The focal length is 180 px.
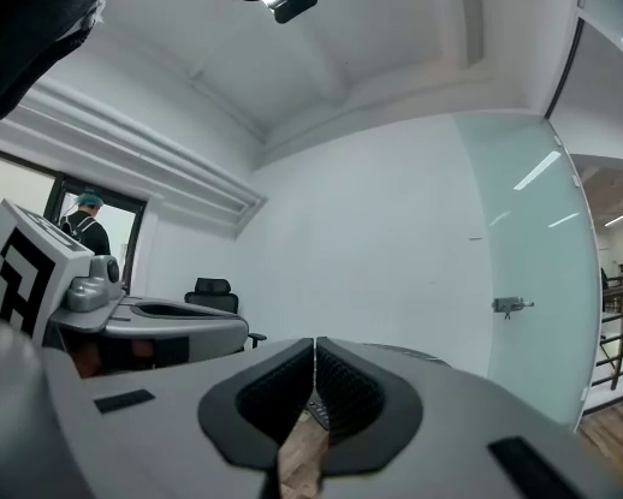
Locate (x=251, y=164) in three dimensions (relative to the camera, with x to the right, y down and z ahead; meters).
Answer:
(-0.807, -1.158, 2.276)

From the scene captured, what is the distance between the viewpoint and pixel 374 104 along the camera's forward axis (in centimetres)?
163.8

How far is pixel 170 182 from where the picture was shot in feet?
4.811

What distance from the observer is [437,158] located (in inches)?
44.18

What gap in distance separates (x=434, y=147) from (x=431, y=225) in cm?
64.8

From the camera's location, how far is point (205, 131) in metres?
1.730

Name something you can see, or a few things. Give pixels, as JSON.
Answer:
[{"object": "keyboard", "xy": [310, 407]}]

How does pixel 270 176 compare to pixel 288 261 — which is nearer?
pixel 288 261

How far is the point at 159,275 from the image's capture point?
4.518 feet

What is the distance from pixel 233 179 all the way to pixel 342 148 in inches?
42.14

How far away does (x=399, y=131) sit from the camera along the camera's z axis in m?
1.310

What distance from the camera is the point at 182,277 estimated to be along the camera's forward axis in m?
1.557

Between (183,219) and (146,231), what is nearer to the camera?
(146,231)

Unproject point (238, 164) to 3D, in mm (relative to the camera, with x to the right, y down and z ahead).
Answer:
(-924, -1085, 2104)

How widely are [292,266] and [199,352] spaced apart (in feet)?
5.039

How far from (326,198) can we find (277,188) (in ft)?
2.174

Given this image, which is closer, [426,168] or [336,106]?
[426,168]

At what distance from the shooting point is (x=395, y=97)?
152.5cm
